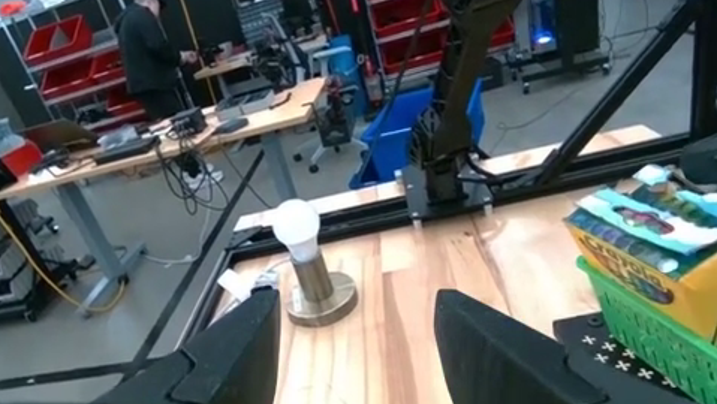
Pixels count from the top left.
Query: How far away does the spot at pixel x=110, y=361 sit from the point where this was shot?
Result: 210 cm
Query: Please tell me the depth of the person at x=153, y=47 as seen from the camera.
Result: 337 cm
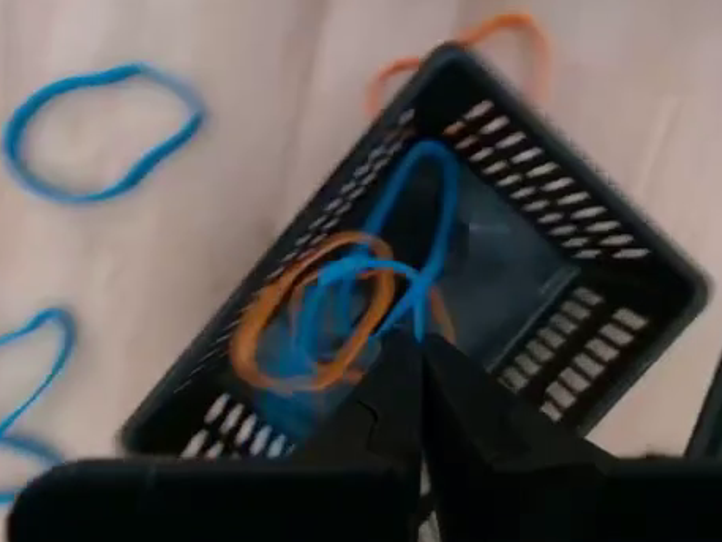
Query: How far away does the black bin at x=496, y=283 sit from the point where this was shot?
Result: 20 cm
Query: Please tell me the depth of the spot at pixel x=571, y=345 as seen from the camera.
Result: 18 cm
